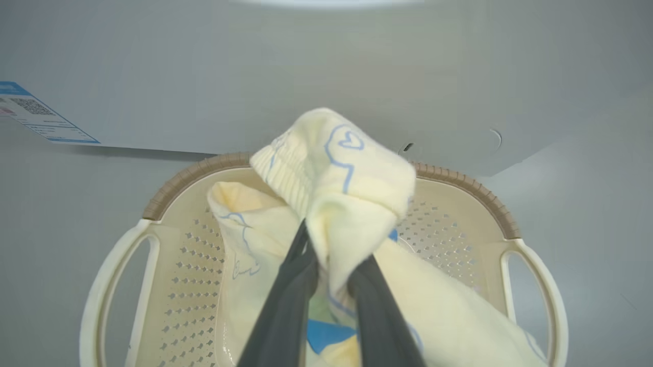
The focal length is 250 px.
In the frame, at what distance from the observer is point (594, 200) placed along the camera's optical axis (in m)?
0.484

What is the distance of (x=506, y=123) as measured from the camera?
9.61 inches

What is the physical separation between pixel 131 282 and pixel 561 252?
63.8 cm

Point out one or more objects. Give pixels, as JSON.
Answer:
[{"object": "blue label", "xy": [35, 109]}]

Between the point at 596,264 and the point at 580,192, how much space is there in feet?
0.454

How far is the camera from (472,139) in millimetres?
280

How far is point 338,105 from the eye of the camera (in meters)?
0.223

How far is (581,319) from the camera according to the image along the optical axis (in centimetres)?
39.7

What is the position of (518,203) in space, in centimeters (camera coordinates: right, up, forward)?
(33.3, -1.4, 42.4)

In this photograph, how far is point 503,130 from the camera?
25.6 centimetres

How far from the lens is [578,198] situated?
1.545 feet

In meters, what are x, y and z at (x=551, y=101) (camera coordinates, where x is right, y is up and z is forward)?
(0.192, 0.080, 0.204)

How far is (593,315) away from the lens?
1.330 ft
